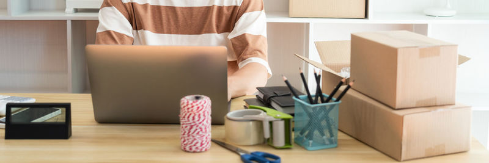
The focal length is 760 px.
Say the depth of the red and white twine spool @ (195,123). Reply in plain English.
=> The distance between the camera and the red and white twine spool @ (195,123) comes out to 152 cm.
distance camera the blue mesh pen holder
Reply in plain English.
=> The blue mesh pen holder appears at a camera distance of 155 cm.
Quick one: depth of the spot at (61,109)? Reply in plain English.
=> In camera coordinates, the spot at (61,109) has a depth of 161 cm.
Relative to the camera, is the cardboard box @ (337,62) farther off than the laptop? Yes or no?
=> yes
